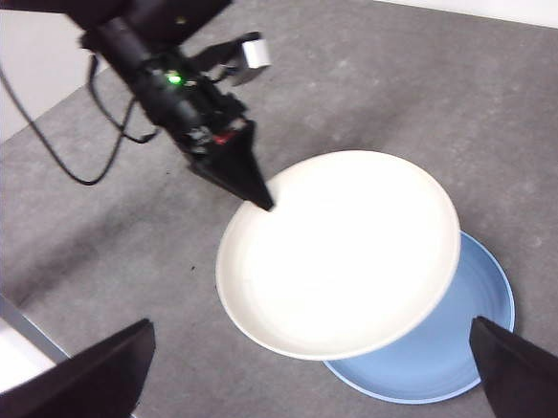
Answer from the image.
What direction should the gripper shift laterally to get closer to the blue plate at [439, 342]? right
From the camera's view, compared with the white plate at [338, 251], is the blue plate at [439, 342] right or left? right
Down or up: in the picture, where is the white plate at [338, 251] compared with the blue plate at [439, 342]? up
Would the fingertips overshoot the white plate at [338, 251] if the gripper advanced 400 mm? Reply YES or NO. YES
